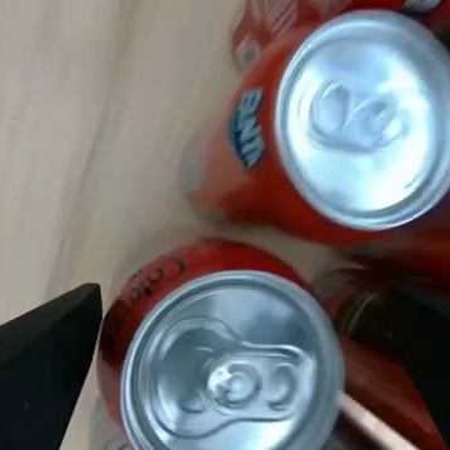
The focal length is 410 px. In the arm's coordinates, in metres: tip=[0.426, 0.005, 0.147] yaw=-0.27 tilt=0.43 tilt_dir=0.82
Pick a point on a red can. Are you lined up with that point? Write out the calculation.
Red can: pixel (225, 356)
Where the gripper would land: (248, 296)
Error right in the picture ≈ -0.011 m
Error up in the picture ≈ -0.010 m
Picture right, in the arm's axes = (cos(yaw), sin(yaw)) = (cos(-0.27), sin(-0.27)) = (0.964, -0.267)
Picture up, in the arm's axes = (-sin(yaw), cos(yaw)) = (0.267, 0.964)
Move = error right × picture right + error up × picture up = -0.011 × (0.964, -0.267) + (-0.010) × (0.267, 0.964) = (-0.013, -0.007) m
Target = tip + move = (0.426, 0.005) + (-0.013, -0.007) = (0.413, -0.002) m
Distance to move = √((-0.013)² + (-0.007)²) = 0.015 m
Lined up (within 0.02 m)? 0.015 < 0.02, so yes
